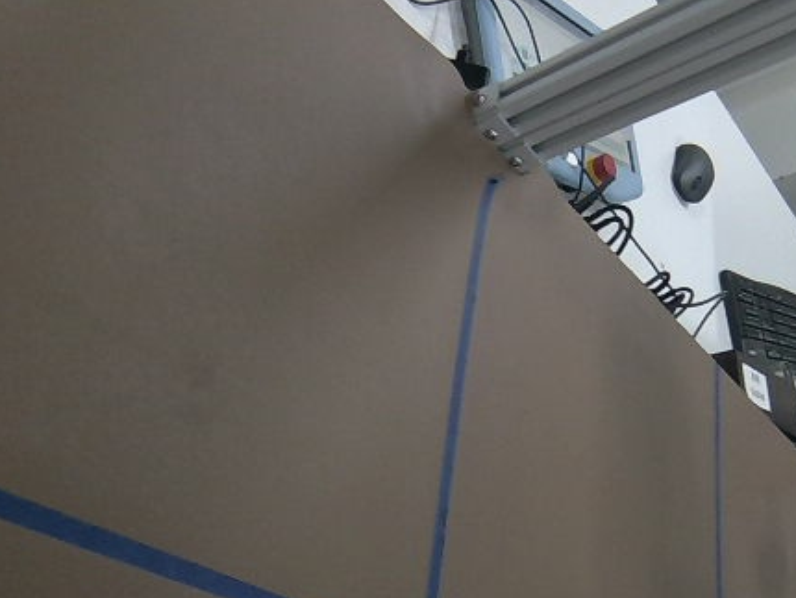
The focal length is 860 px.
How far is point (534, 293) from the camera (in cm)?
65.5
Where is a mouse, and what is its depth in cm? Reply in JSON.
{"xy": [693, 174], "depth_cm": 122.2}
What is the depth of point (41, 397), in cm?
34.1
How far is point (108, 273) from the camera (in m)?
0.375
